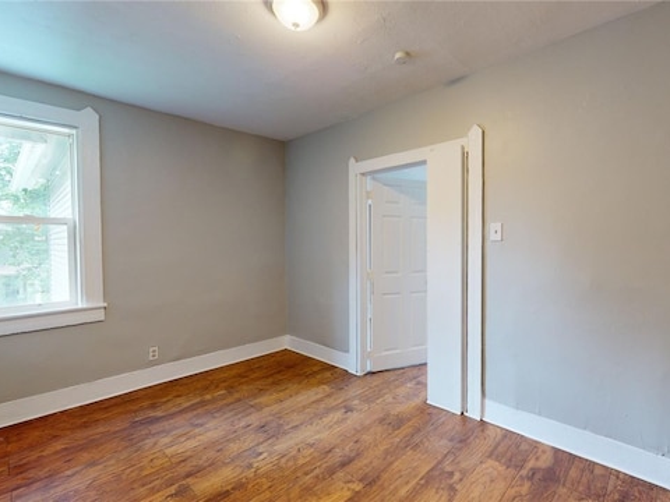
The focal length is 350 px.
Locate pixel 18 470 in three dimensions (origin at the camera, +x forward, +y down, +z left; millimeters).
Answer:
(2211, 1235, 1751)

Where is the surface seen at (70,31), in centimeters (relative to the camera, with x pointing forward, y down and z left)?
(214, -121, 144)

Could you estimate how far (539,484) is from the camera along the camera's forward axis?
177 cm

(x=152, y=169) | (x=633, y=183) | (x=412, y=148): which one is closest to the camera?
(x=633, y=183)

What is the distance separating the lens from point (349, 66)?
240 cm

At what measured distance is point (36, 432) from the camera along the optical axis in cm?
262

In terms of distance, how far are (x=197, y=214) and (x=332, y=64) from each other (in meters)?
2.03

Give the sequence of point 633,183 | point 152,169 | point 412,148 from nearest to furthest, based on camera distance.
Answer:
point 633,183
point 412,148
point 152,169

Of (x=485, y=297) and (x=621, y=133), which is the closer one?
(x=621, y=133)

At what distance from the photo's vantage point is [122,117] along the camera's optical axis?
321 centimetres

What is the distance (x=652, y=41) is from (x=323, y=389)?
10.6 feet

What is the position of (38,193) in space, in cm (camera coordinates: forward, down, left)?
(293, -43, 219)

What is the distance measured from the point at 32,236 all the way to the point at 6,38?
52.7 inches

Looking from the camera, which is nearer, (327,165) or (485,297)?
(485,297)

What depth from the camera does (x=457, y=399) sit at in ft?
8.40

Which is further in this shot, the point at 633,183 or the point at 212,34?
the point at 212,34

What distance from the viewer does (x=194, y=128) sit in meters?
3.61

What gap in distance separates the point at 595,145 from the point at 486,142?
26.7 inches

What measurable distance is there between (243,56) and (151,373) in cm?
277

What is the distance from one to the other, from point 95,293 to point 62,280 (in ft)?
0.78

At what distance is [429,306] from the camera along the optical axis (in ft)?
9.04

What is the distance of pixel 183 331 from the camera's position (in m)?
3.58

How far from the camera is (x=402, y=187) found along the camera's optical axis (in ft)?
11.6
